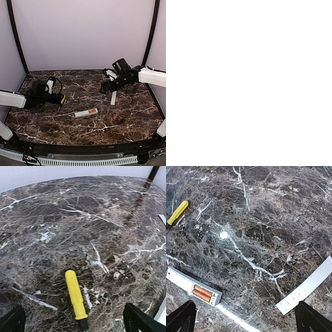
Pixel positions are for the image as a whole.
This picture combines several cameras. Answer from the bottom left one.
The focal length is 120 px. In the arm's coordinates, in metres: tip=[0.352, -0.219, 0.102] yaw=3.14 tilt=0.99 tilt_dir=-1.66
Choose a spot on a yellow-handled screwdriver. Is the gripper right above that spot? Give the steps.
Yellow-handled screwdriver: pixel (75, 299)
Going straight down, the gripper lands at: (67, 314)
Error right in the picture: about 0.011 m
Error up in the picture: about 0.023 m
Picture right, in the arm's axes = (cos(yaw), sin(yaw)) = (cos(3.14), sin(3.14)) = (-1.000, 0.002)
Picture up, in the arm's axes = (-sin(yaw), cos(yaw)) = (-0.002, -1.000)
Move = error right * picture right + error up * picture up = 0.011 * (-1.000, 0.002) + 0.023 * (-0.002, -1.000) = (-0.011, -0.023) m
Goal = tip + move = (0.352, -0.219) + (-0.011, -0.023) = (0.341, -0.242) m
Length of the move = sqrt((-0.011)^2 + (-0.023)^2) = 0.025 m
Lined up (within 0.02 m)? 0.025 >= 0.02, so no
